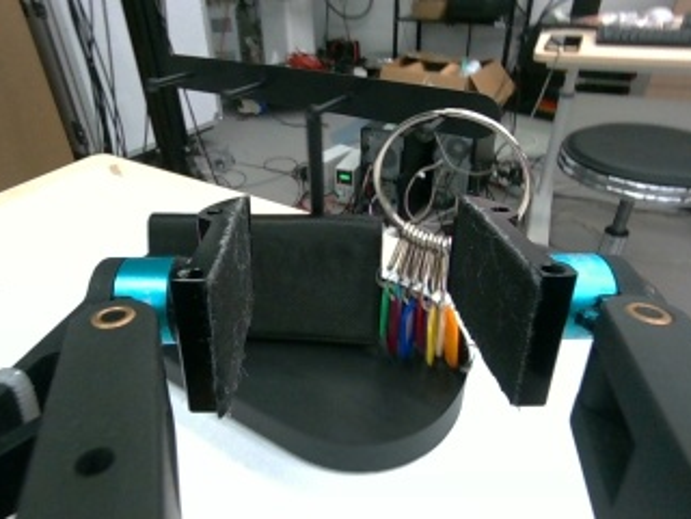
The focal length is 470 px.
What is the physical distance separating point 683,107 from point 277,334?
1.664 meters

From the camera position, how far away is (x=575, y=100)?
62.81 inches

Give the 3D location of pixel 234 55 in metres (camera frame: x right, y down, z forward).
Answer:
(-0.673, -1.232, 2.786)

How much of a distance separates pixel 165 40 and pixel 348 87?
4.141 ft

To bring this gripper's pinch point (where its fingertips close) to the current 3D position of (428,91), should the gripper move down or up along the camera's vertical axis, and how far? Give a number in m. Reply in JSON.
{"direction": "up", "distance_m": 0.101}

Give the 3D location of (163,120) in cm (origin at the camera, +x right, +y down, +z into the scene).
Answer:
(-57.2, -43.6, 143.1)

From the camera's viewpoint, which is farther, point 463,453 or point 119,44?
point 119,44

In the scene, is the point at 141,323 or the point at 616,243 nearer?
the point at 141,323

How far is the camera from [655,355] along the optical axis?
66 millimetres

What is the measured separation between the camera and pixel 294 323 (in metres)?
0.359

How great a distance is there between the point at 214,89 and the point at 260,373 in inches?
8.26

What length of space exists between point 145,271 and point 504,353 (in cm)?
7.0

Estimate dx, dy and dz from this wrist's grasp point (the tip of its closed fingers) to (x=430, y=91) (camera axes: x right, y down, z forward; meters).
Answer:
(0.046, -0.101, 0.156)

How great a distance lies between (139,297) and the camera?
0.261 ft

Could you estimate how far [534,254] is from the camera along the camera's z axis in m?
0.087

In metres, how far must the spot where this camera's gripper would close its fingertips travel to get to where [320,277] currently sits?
0.240

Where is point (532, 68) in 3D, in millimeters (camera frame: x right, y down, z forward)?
(978, -1006, 2526)

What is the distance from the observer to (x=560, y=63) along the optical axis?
116.6cm

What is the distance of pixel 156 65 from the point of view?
1330 millimetres

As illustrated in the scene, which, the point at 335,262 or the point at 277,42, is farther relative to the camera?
the point at 277,42

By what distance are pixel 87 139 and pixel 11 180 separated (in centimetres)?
34.7

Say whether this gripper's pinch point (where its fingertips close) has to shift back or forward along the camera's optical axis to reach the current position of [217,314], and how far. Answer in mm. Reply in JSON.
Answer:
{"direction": "back", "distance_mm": 31}

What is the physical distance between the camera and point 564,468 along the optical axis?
0.283 m

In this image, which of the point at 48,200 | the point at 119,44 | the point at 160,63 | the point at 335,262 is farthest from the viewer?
the point at 119,44

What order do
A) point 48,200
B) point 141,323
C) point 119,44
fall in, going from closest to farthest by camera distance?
1. point 141,323
2. point 48,200
3. point 119,44

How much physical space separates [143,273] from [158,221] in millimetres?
304

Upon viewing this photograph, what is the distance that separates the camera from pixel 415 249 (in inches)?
11.71
